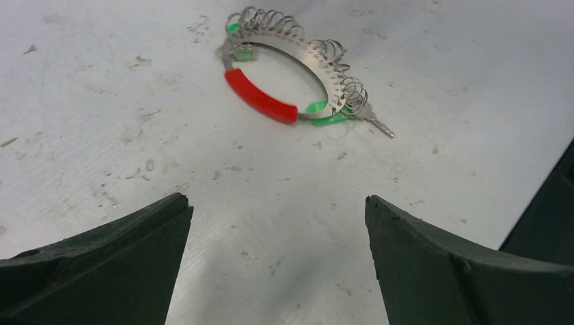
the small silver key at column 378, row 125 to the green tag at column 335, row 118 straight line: 4.3 cm.
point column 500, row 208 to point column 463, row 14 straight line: 24.5 cm.
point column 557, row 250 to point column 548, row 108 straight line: 16.0 cm.
